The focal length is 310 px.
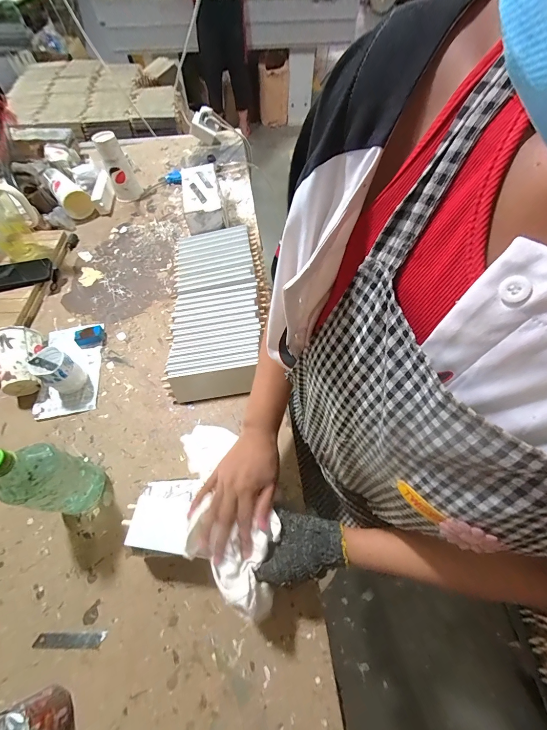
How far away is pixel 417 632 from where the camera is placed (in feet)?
3.62

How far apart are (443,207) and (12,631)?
28.61 inches

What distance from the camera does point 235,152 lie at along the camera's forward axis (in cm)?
116.1

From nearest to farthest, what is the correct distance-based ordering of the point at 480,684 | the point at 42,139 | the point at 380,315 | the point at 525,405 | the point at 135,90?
the point at 525,405
the point at 380,315
the point at 480,684
the point at 42,139
the point at 135,90

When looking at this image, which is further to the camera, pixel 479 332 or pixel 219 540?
pixel 219 540

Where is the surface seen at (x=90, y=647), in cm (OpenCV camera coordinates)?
(-25.6, 39.5, 42.9)

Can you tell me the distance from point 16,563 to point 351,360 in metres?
0.62

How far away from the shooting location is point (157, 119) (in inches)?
69.36

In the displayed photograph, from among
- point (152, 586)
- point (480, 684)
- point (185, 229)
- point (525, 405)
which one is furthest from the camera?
point (480, 684)

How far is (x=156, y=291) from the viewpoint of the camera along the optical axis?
792mm

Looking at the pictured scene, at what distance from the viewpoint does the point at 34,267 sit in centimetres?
90.1

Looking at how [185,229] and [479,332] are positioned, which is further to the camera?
[185,229]

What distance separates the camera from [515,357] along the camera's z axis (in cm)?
16.2

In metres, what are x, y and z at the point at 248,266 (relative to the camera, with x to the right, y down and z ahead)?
(-0.059, -0.231, 0.718)

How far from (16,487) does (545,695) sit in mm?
1443

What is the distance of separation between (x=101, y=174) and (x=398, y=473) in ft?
4.29

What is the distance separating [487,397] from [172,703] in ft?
1.75

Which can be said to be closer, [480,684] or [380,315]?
[380,315]

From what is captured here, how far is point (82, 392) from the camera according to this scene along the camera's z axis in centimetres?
64.6

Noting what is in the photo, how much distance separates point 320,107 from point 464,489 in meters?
0.28

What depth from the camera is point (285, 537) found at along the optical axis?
40.2 cm

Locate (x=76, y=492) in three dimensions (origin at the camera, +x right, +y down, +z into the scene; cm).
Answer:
(-30.0, 19.4, 46.7)

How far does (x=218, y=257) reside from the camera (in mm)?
750
